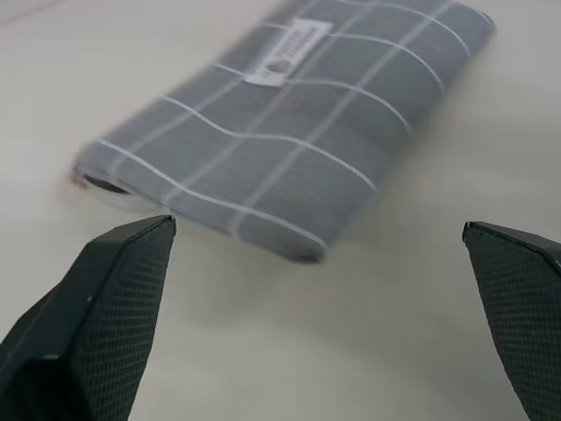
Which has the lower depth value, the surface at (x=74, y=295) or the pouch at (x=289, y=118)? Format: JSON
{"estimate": "surface at (x=74, y=295)"}

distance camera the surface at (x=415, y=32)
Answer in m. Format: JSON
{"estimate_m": 0.231}

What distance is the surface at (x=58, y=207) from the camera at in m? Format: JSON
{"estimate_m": 0.192}

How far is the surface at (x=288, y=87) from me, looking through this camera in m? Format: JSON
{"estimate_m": 0.216}

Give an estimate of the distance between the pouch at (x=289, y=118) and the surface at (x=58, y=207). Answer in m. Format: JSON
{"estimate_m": 0.111}

